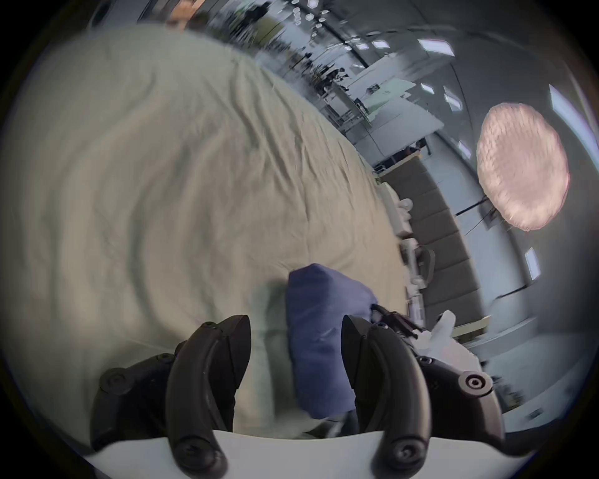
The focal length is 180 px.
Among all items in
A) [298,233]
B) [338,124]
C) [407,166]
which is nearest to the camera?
[298,233]

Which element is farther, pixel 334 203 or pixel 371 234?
pixel 371 234

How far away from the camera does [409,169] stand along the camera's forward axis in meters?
1.04

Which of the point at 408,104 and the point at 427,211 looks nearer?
the point at 427,211

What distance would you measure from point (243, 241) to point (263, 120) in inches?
10.77

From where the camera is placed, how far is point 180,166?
14.3cm

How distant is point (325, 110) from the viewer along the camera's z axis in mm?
3788

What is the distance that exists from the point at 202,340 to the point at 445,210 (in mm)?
1157

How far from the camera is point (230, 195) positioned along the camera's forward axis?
18.0cm

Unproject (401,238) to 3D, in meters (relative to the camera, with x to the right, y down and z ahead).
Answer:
(0.563, -0.010, 0.879)

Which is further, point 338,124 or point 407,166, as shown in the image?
point 338,124

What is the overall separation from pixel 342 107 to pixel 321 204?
5.80m

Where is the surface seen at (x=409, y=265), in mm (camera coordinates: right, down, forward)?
(507, 117, 711)

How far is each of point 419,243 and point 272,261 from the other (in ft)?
3.20

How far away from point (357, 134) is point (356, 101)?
776 millimetres

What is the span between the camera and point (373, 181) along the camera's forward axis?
2.962ft

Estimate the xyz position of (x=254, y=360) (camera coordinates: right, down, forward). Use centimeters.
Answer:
(-4.0, 10.7, 13.0)

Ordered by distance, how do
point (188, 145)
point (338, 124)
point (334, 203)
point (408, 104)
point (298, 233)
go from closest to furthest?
1. point (188, 145)
2. point (298, 233)
3. point (334, 203)
4. point (408, 104)
5. point (338, 124)

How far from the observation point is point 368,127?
3.15 meters

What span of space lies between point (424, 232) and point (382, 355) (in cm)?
104.9

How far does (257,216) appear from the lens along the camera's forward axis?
0.20 metres

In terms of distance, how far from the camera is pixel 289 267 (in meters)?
0.20

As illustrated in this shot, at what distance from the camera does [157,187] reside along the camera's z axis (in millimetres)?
120
